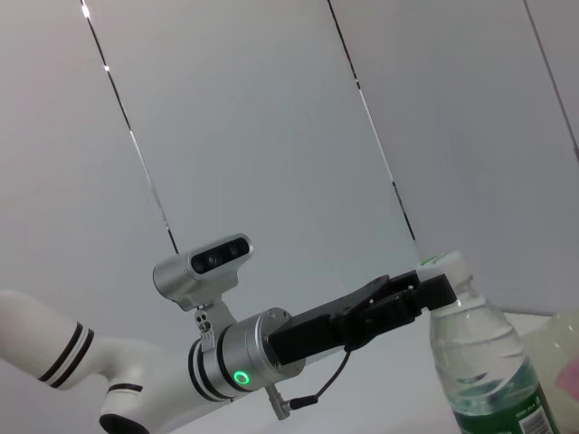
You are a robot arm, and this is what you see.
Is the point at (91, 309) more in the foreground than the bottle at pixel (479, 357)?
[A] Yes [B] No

B

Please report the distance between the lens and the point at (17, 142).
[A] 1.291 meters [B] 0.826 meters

B

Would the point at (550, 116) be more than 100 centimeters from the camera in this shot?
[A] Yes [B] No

B

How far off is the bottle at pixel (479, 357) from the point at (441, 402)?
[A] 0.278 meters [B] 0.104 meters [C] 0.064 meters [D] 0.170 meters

A

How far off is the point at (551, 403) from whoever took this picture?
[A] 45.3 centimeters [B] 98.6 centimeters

A

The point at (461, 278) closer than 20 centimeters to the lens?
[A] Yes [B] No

B

